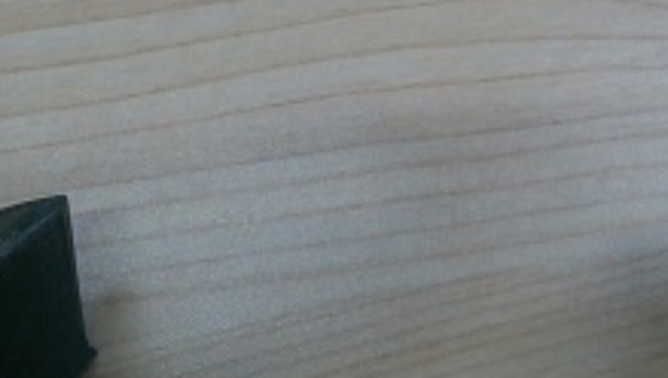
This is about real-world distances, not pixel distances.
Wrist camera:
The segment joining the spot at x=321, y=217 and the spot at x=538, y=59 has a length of 0.051 meters.
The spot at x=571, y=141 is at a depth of 0.115 meters.
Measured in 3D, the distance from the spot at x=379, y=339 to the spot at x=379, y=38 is 0.057 meters.
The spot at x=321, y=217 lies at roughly 0.109 meters from the camera.
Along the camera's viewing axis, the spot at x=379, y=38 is 0.125 meters out.
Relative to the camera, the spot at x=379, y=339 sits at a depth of 0.100 meters.
